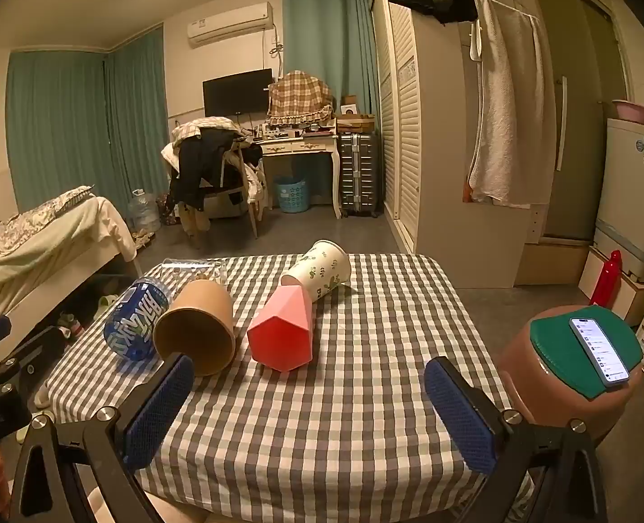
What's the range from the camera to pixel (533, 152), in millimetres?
887
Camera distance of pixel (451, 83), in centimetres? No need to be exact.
85
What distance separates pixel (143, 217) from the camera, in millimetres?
2266
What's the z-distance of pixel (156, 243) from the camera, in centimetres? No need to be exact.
208
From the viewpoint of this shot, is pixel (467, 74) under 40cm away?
No.
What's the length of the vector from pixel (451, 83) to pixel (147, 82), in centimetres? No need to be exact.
318
